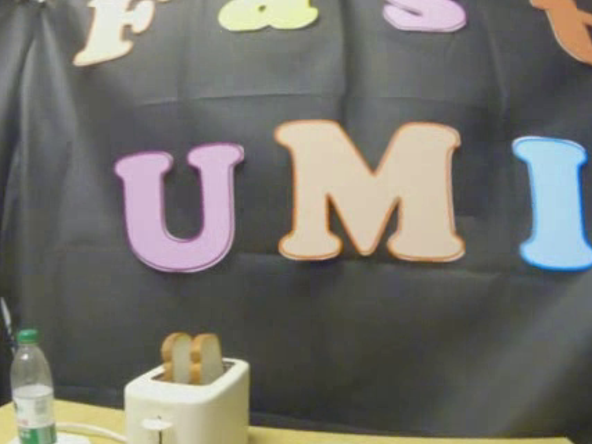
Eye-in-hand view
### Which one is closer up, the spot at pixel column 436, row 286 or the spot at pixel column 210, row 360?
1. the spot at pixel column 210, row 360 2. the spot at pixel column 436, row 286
1.

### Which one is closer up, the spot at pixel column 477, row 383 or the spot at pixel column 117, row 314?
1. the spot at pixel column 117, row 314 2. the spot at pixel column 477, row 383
2.

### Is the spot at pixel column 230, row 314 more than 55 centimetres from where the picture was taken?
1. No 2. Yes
2.

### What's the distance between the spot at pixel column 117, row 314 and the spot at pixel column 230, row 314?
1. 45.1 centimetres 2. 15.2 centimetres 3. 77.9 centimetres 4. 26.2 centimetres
4.

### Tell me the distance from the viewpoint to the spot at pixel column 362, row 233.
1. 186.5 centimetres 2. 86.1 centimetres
2.

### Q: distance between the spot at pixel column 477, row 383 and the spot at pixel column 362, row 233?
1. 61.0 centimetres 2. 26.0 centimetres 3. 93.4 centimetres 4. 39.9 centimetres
4.

